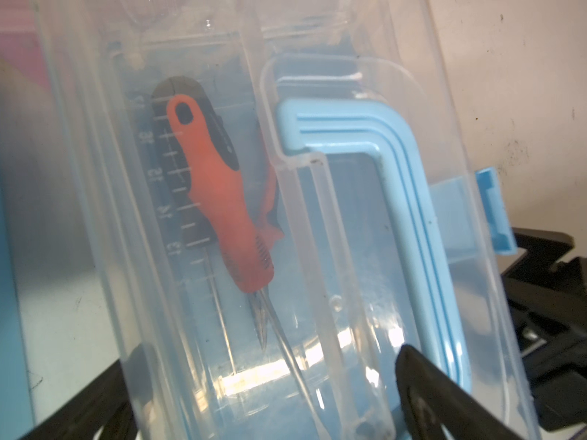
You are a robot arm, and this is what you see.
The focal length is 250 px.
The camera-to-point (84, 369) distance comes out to 0.159 meters.
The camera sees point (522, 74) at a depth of 0.303 meters.
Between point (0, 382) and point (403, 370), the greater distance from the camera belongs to point (0, 382).
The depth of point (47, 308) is 0.154 meters.
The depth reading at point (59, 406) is 0.154 meters.
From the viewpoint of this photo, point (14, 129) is 0.152 meters away.
